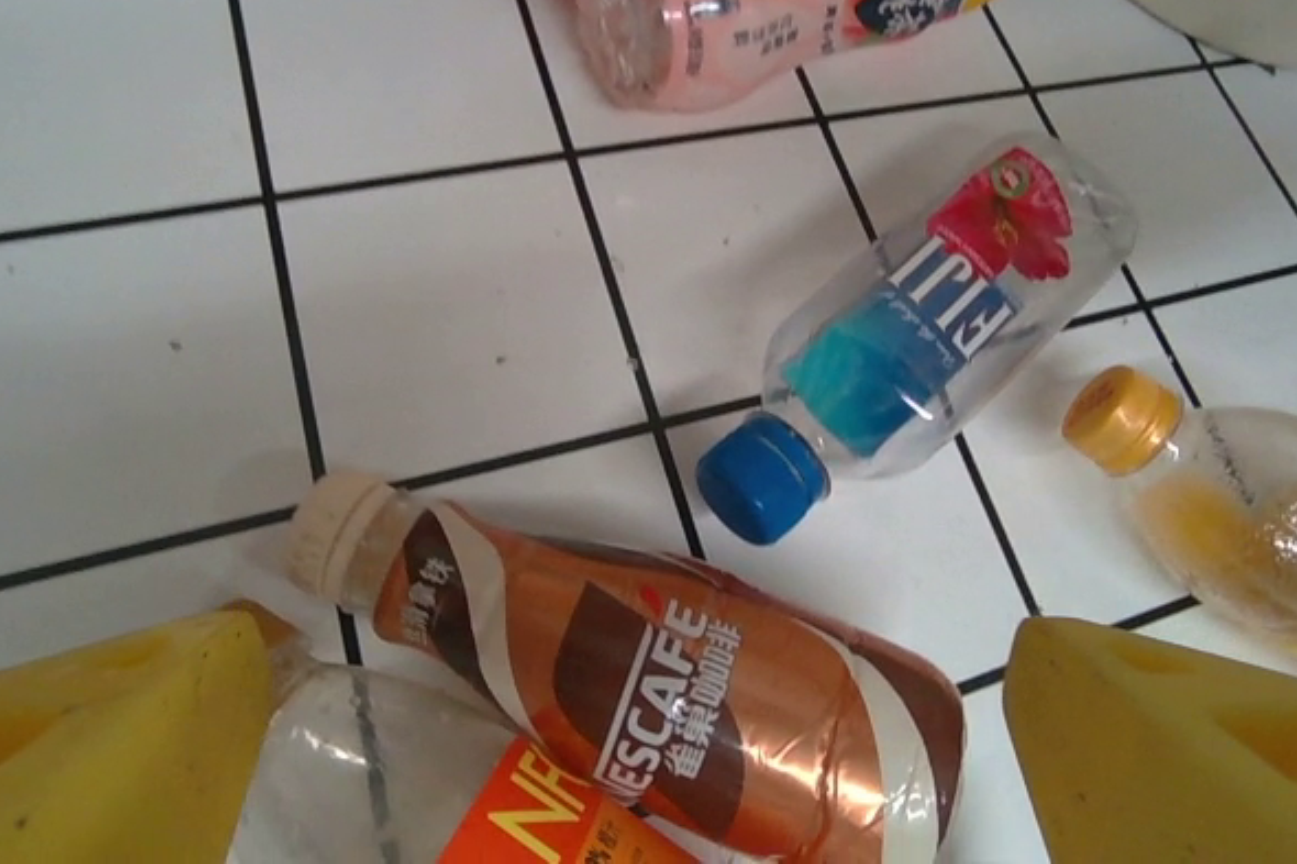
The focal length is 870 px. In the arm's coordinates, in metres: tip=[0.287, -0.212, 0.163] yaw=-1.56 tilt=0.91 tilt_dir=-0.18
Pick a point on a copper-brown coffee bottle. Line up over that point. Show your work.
Copper-brown coffee bottle: pixel (761, 735)
Where the gripper would land: (518, 698)
Error right in the picture ≈ 0.051 m
Error up in the picture ≈ -0.008 m
Picture right, in the arm's axes = (cos(yaw), sin(yaw)) = (cos(-1.56), sin(-1.56)) = (0.011, -1.000)
Picture up, in the arm's axes = (-sin(yaw), cos(yaw)) = (1.000, 0.011)
Move = error right × picture right + error up × picture up = 0.051 × (0.011, -1.000) + (-0.008) × (1.000, 0.011) = (-0.007, -0.051) m
Goal = tip + move = (0.287, -0.212) + (-0.007, -0.051) = (0.280, -0.263) m
Length of the move = √((-0.007)² + (-0.051)²) = 0.051 m
Lined up before the move (within 0.02 m)? 0.051 ≥ 0.02, so no
